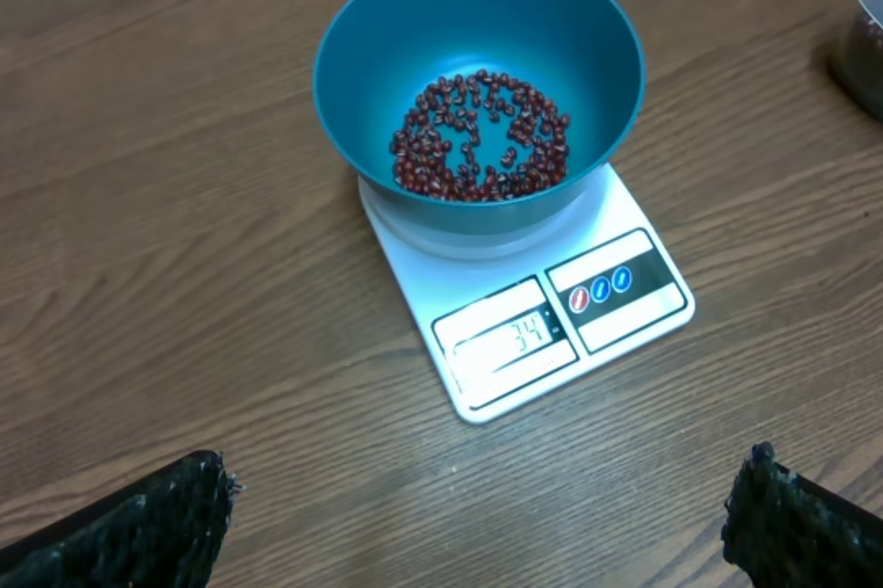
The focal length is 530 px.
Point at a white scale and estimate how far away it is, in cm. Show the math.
Pixel: (540, 299)
Edge pixels: (411, 306), (636, 203)
Size in pixels = sqrt((636 - 411)**2 + (306 - 203)**2) = 247 px
Real size ~ 14.9 cm
Distance from the camera = focal length * real size / size in pixels = 530 * 14.9 / 247 = 32.0 cm
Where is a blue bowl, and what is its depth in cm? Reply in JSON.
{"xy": [561, 43], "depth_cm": 31.8}
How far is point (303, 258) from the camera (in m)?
0.342
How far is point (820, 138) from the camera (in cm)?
36.9
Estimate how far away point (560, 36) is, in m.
0.316
